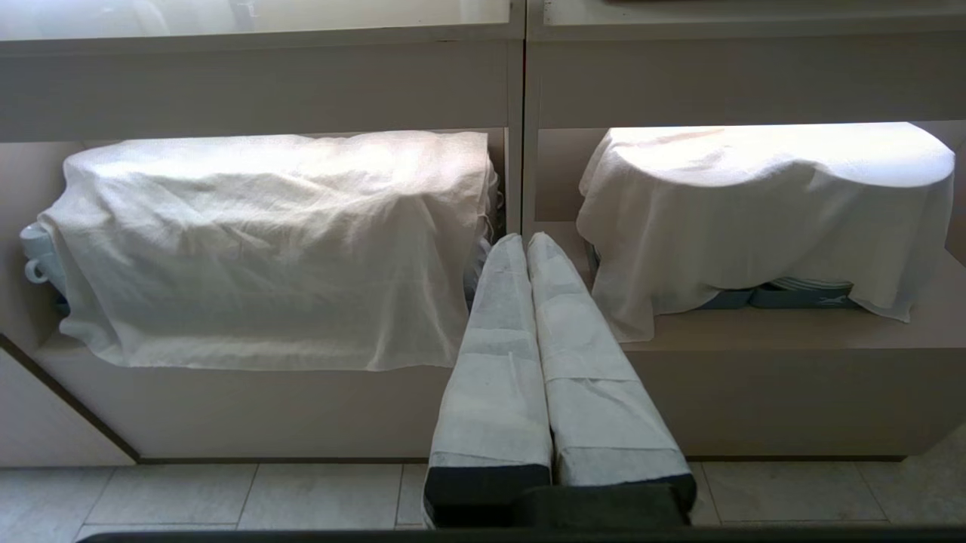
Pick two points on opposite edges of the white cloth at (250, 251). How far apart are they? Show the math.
Actual span ≈ 68.8 cm
Edge pixels: (56, 251), (470, 251)
Span in pixels = 470 - 56 = 414 px
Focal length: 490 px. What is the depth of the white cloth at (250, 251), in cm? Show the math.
Distance = focal length · actual span / span in pixels = 490 · 68.8 / 414 = 81.4 cm
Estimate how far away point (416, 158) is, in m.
0.839
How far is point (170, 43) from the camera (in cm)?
47.3
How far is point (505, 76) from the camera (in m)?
0.502
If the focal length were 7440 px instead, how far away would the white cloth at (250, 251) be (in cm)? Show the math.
Distance = focal length · actual span / span in pixels = 7440 · 68.8 / 414 = 1236.4 cm
